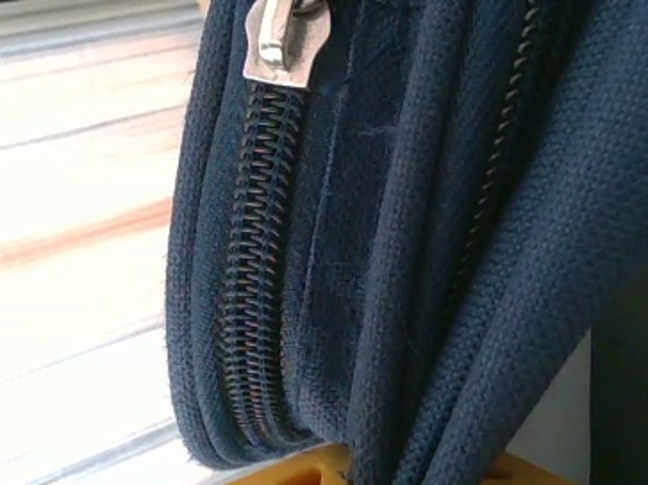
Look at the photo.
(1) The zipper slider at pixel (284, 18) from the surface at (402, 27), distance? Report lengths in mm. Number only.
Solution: 13
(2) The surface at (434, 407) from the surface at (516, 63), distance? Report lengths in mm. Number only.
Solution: 35
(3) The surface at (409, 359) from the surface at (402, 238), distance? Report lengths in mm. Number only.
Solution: 13
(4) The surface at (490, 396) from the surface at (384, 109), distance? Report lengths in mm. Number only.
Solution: 32
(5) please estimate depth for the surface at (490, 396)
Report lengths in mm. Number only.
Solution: 65
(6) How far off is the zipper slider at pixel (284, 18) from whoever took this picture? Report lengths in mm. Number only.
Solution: 74
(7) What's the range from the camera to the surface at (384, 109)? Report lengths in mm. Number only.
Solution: 76
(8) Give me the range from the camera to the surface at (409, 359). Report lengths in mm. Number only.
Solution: 72
